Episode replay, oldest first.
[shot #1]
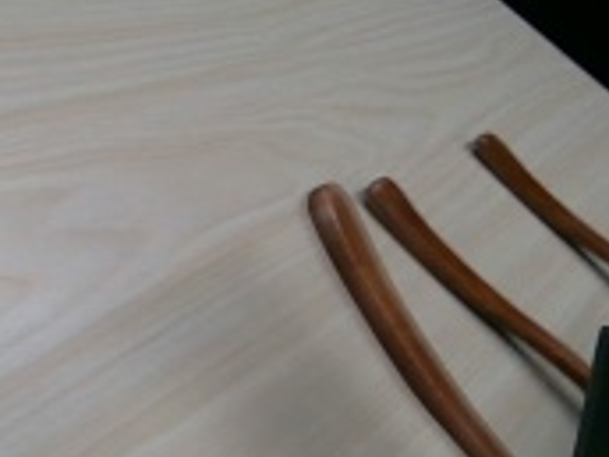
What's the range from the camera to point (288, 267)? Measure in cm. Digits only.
23.8

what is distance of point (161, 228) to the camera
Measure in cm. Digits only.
21.7

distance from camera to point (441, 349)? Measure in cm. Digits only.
25.0

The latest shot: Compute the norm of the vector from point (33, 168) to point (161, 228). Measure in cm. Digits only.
3.9

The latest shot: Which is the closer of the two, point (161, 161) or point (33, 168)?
point (33, 168)

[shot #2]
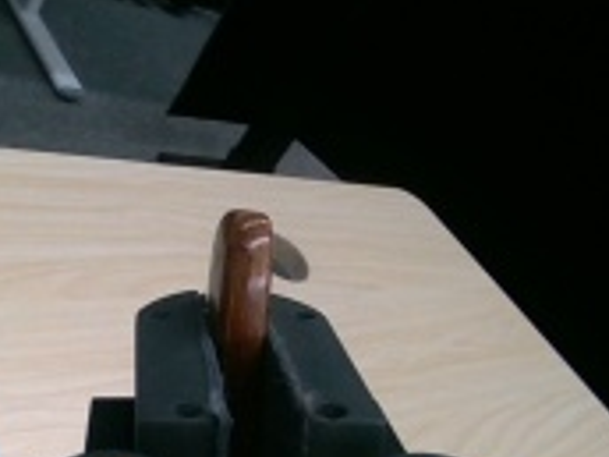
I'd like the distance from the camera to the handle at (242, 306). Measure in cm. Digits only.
9.4

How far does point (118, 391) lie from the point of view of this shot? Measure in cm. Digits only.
34.2

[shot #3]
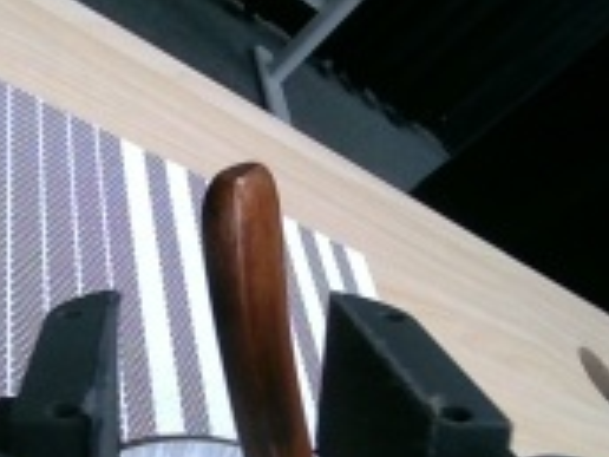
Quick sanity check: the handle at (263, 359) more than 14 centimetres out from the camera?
no

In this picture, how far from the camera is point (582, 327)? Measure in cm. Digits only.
59.4

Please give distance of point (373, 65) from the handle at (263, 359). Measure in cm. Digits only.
264.8

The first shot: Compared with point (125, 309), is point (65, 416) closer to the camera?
yes

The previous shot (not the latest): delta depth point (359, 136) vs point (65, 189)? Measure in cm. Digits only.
139.0

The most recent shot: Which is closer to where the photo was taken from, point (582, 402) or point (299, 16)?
point (582, 402)

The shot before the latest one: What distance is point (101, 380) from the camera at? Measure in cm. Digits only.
34.1

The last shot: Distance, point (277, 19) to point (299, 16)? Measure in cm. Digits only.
6.6

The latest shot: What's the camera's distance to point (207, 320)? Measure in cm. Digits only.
27.9

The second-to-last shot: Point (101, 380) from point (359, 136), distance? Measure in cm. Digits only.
152.2

